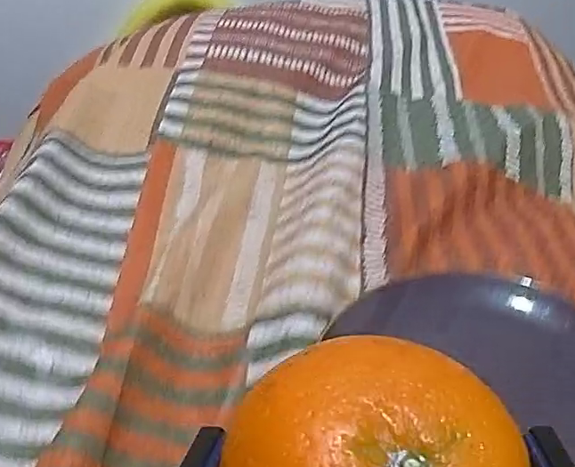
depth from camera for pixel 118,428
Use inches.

~10.0 inches.

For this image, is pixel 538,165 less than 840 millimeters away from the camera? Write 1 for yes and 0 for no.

1

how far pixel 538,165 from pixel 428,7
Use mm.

~338 millimeters.

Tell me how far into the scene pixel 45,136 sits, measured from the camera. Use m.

~0.415 meters.

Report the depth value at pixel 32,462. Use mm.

~254 millimeters.

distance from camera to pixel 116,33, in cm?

~125.0 centimeters.

